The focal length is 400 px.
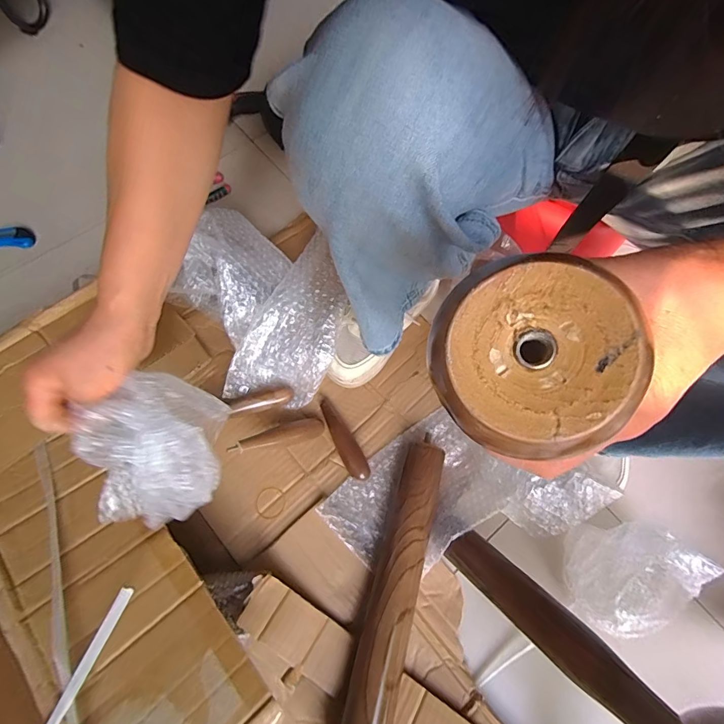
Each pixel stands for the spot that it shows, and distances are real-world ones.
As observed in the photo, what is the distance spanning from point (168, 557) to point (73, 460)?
0.16 metres

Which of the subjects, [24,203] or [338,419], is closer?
[338,419]

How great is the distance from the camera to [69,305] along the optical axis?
0.52 meters

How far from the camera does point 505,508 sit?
0.48 metres

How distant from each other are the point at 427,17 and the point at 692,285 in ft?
0.52

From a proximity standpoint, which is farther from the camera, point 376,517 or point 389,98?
point 376,517

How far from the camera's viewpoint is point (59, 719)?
33.1 cm

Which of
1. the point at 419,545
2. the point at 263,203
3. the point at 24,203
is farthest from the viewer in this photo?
the point at 24,203

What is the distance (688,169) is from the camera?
31.4 centimetres

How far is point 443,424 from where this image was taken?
0.57 meters

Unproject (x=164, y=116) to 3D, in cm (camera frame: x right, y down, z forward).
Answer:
(-15.1, -18.7, 30.4)

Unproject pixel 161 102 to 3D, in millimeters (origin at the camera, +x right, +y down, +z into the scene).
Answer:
(-151, -196, 301)

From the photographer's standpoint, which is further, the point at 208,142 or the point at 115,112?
the point at 208,142

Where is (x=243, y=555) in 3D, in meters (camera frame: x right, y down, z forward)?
(-0.151, 0.247, 0.508)

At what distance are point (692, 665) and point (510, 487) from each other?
327 mm

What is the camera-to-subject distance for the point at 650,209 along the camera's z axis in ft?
1.15

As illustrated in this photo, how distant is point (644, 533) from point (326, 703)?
0.40m

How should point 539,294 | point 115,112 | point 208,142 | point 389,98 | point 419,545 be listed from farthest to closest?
point 419,545 > point 208,142 > point 115,112 > point 389,98 > point 539,294

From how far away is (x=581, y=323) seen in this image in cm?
12.3

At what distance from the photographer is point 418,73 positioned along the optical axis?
17.2 cm

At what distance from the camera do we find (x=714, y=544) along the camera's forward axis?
0.55 meters

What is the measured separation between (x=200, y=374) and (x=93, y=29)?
104.5 cm

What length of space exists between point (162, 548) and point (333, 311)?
34.1 centimetres
